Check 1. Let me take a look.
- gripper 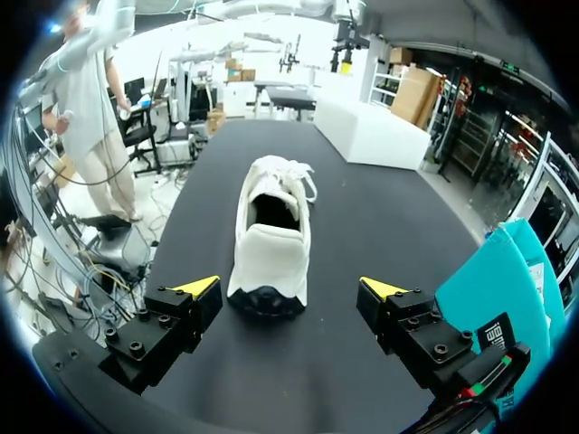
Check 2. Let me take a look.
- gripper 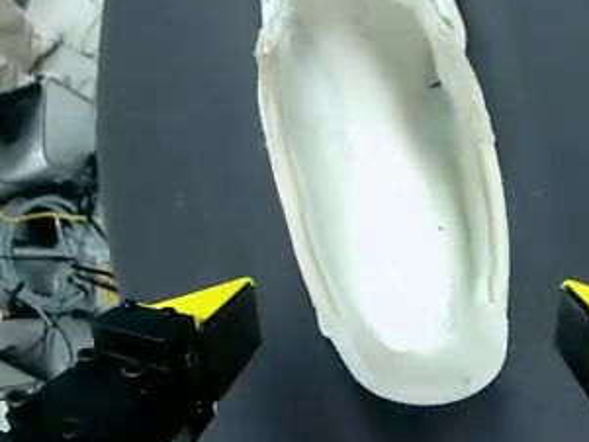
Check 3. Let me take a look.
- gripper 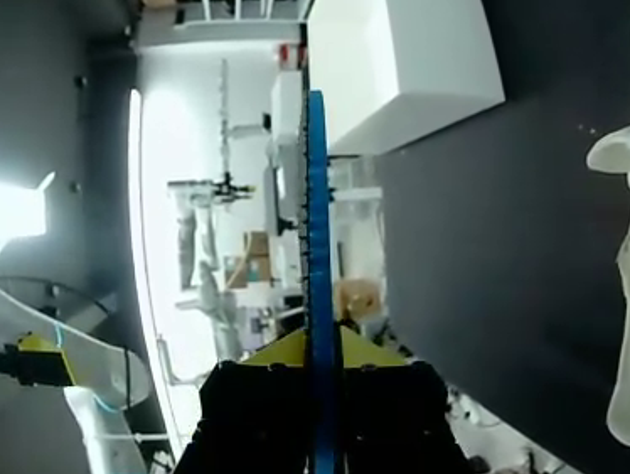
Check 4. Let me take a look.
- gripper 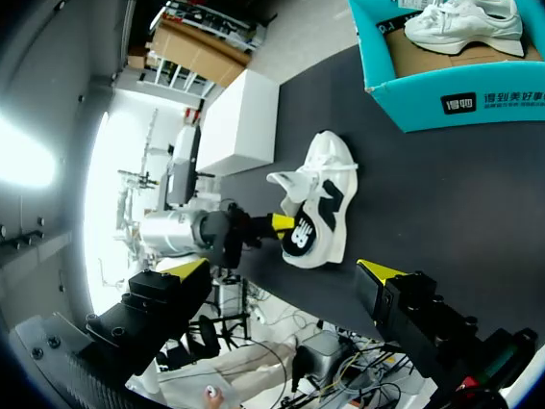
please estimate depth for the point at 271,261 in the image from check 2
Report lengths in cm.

22.8 centimetres

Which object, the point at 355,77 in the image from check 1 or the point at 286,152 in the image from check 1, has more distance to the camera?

the point at 355,77 in the image from check 1

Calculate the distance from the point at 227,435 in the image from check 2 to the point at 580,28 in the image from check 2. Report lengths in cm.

33.7 centimetres

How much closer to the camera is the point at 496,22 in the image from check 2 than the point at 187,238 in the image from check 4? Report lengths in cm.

19.3 centimetres

